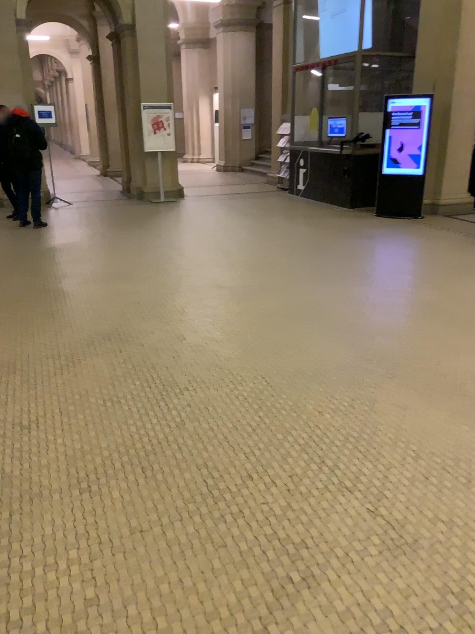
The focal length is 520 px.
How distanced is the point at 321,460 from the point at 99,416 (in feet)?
3.93

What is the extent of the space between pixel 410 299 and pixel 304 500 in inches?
112

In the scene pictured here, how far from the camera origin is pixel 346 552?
1905mm

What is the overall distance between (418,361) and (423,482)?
1273mm

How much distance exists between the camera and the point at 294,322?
411 cm

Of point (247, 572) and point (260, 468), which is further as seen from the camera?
point (260, 468)

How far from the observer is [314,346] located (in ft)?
12.0

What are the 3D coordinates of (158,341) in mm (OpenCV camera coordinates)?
(-558, 227, 3752)

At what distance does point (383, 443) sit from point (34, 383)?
6.68 ft

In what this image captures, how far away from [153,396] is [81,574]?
126cm

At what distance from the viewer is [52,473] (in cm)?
235

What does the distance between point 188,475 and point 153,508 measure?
241 mm

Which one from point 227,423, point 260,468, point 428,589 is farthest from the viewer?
point 227,423

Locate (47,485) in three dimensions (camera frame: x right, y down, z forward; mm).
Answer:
(-819, 757, 2270)

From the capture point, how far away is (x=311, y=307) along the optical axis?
4.42 m

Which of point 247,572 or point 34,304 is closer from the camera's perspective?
point 247,572

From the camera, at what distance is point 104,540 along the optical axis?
197cm

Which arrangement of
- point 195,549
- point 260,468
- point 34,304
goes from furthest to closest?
point 34,304
point 260,468
point 195,549

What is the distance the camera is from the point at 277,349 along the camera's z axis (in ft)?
11.9

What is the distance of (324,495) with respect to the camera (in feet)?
7.19

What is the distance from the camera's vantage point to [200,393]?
303 centimetres

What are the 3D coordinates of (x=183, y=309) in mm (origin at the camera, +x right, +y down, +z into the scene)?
(-445, -4, 4379)
